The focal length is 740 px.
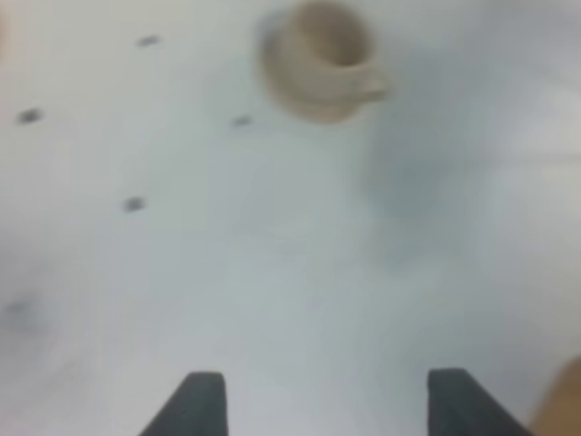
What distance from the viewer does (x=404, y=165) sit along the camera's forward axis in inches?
18.73

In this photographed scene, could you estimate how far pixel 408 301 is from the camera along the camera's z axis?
17.27 inches

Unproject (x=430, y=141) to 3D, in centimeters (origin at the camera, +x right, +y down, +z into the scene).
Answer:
(9.2, -5.1, 49.0)

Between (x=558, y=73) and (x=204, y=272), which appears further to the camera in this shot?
(x=558, y=73)

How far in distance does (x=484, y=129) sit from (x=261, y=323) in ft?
0.71

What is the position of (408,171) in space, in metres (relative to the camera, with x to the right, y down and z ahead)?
(0.075, -0.030, 0.475)

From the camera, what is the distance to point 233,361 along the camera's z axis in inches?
15.28

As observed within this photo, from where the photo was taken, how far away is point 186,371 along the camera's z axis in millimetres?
377

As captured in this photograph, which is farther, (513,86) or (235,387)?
(513,86)

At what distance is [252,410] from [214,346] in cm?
3.8

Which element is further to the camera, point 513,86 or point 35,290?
point 513,86

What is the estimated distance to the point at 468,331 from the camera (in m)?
0.44

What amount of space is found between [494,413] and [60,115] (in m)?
0.35

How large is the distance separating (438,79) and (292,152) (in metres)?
0.13

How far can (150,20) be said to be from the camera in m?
0.46

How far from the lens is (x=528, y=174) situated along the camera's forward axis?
507mm

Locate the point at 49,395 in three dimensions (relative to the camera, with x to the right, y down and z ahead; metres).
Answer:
(-0.109, 0.081, 0.347)

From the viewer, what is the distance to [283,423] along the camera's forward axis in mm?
388

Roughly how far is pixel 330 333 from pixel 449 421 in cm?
31.3

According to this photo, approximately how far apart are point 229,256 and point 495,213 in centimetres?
18.4

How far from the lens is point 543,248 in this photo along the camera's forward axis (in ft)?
1.60
